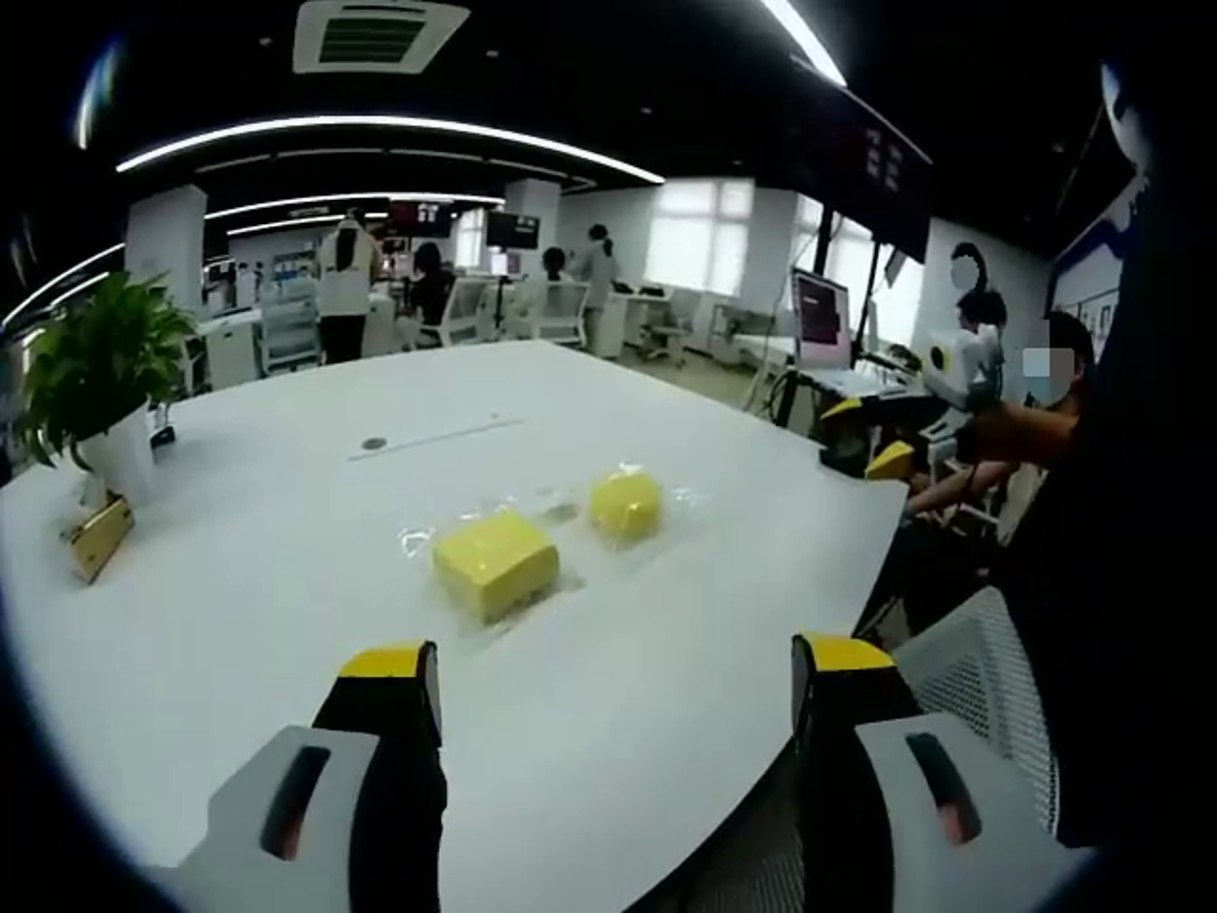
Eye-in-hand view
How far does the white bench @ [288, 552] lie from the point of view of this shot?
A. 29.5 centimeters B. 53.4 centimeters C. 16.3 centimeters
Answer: A
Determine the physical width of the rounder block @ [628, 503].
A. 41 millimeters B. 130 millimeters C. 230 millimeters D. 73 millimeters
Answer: D
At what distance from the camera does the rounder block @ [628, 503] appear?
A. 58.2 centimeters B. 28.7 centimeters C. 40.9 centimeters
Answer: C
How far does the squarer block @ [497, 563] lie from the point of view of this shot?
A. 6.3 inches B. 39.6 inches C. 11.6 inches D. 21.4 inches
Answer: C
